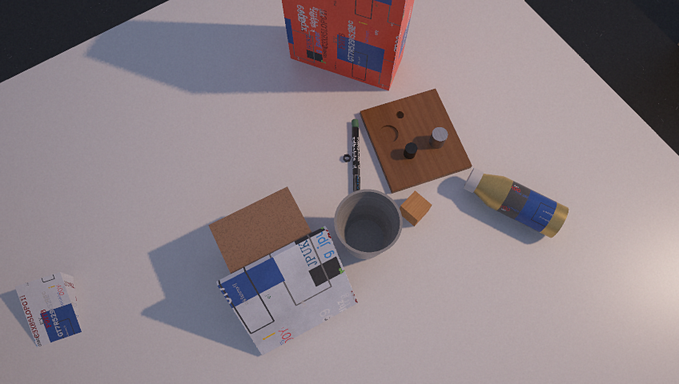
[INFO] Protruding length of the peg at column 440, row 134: 0.023 m
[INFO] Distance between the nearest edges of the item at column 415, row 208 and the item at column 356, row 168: 0.052 m
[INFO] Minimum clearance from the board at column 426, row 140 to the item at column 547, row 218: 0.011 m
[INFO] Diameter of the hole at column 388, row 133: 0.027 m
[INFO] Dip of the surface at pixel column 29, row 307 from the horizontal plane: 22°
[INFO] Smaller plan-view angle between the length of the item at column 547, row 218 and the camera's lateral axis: 29°
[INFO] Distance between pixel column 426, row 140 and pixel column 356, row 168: 0.102 m
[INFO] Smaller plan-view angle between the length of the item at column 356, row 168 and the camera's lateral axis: 89°
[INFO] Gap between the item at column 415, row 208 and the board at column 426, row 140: 0.014 m
